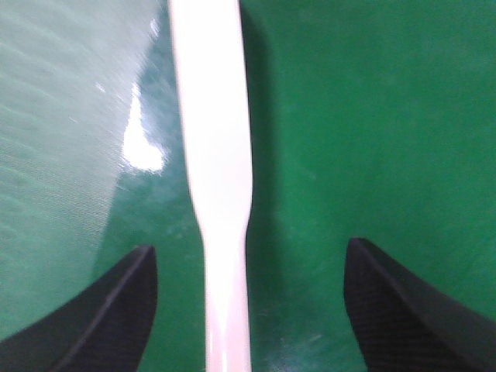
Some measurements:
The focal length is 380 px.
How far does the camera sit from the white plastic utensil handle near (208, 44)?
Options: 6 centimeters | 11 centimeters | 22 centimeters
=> 22 centimeters
